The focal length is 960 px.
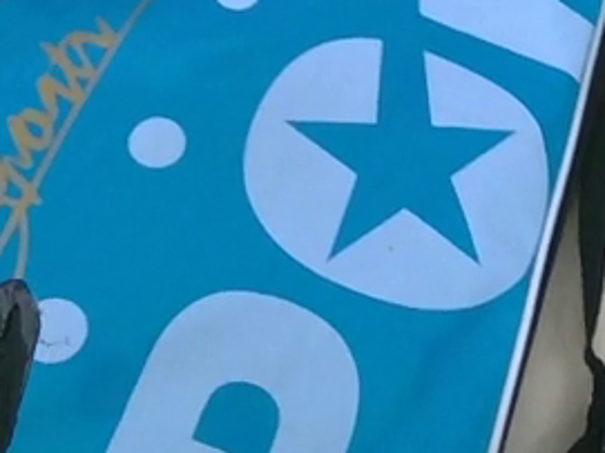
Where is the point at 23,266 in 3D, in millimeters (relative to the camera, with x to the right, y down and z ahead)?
(-82, 11, 298)

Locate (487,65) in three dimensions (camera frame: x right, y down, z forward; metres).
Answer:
(0.066, -0.057, 0.332)

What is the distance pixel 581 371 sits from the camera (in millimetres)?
329

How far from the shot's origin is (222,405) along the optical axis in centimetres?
28.7

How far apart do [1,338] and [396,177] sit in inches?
7.57

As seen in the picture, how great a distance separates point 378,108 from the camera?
322 millimetres

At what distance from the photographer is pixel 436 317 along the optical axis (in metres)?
0.300

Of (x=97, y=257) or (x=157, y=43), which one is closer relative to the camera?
(x=97, y=257)

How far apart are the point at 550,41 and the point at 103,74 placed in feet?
0.515

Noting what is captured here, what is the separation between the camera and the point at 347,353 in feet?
0.966

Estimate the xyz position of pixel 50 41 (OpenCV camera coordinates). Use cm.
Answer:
(-8.3, -6.2, 32.6)

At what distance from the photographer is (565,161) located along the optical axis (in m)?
0.326

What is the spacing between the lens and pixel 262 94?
1.054 ft

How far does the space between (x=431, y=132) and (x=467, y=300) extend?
58mm

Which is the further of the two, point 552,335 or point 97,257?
point 552,335

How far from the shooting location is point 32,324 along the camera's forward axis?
0.505 ft

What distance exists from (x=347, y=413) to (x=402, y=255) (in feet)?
0.172

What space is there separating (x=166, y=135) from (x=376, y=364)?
0.100 meters

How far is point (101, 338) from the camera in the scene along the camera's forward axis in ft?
0.957

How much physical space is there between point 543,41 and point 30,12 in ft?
0.589
